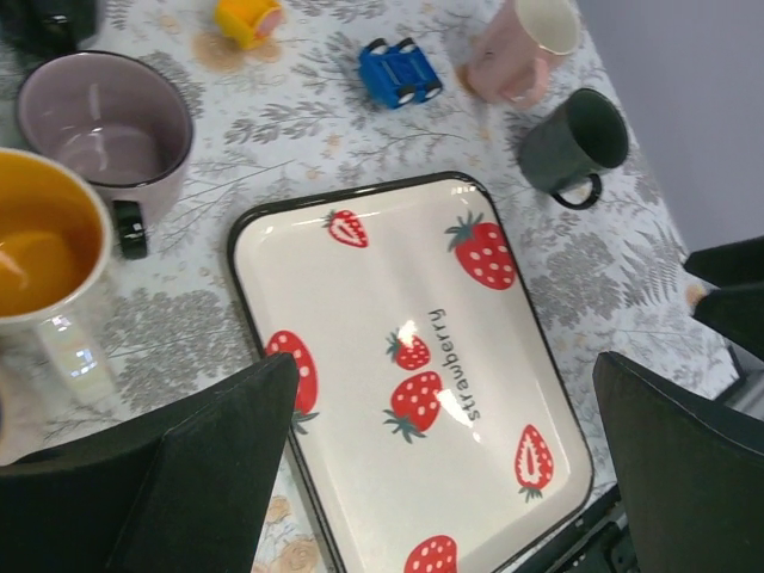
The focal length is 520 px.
Q: Distance of the strawberry-printed white tray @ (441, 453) from the gripper fingertips?
A: approx. 32.4 centimeters
Q: Please say distance from gripper finger tip until the dark green glazed mug.
A: approx. 41.0 centimeters
